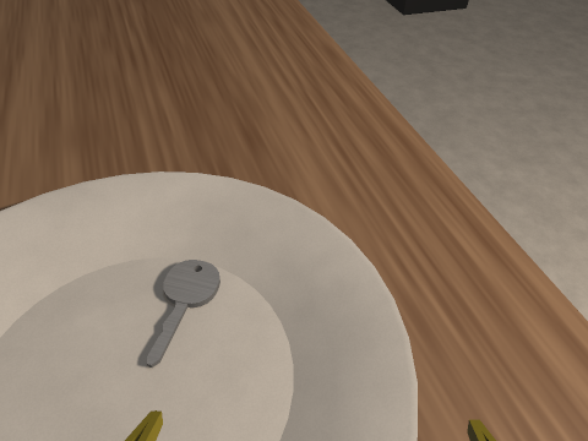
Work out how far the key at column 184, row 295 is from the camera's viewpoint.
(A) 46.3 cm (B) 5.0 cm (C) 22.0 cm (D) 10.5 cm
(C) 22.0 cm

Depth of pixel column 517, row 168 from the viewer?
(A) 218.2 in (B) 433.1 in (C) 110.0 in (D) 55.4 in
(D) 55.4 in

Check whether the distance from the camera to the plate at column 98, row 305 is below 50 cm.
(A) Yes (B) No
(A) Yes

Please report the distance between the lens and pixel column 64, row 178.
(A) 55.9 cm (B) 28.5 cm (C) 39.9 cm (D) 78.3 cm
(B) 28.5 cm

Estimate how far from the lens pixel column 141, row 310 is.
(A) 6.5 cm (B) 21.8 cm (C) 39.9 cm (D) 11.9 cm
(B) 21.8 cm

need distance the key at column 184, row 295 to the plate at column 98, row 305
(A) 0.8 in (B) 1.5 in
(B) 1.5 in

